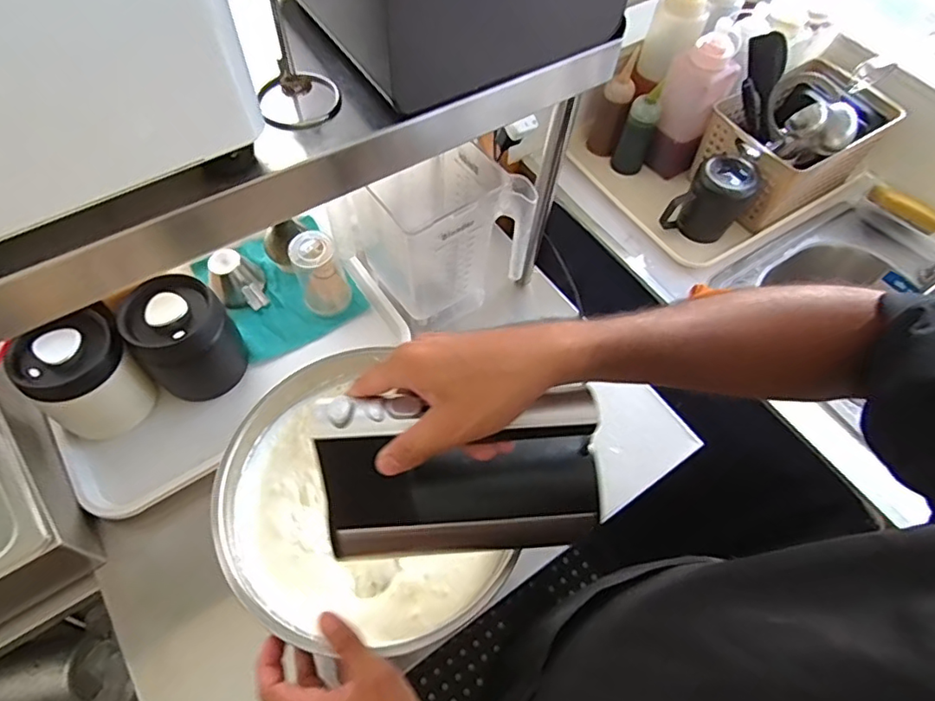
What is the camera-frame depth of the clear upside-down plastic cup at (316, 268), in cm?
72.9
